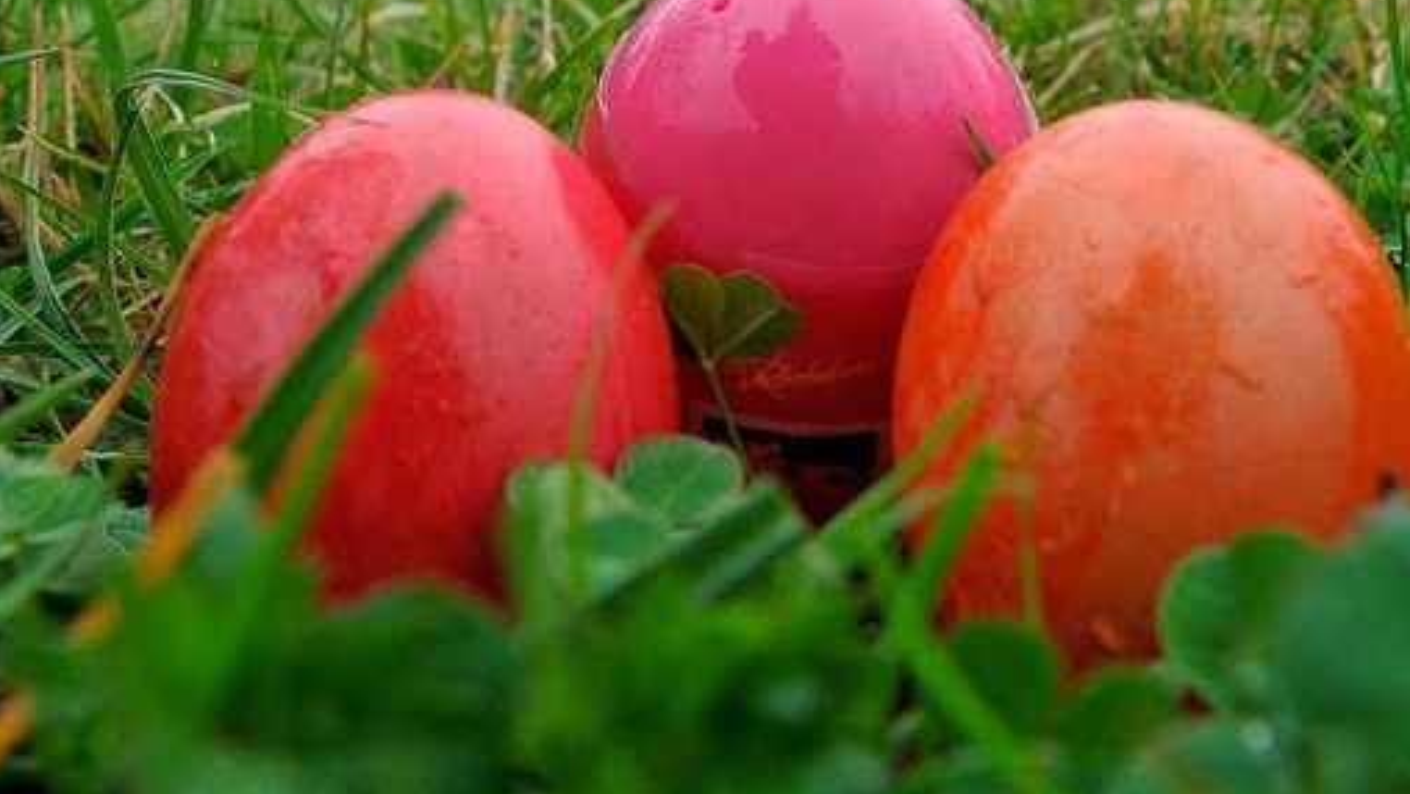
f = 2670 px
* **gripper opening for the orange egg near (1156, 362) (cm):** 4.7
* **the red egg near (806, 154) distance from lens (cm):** 26.1
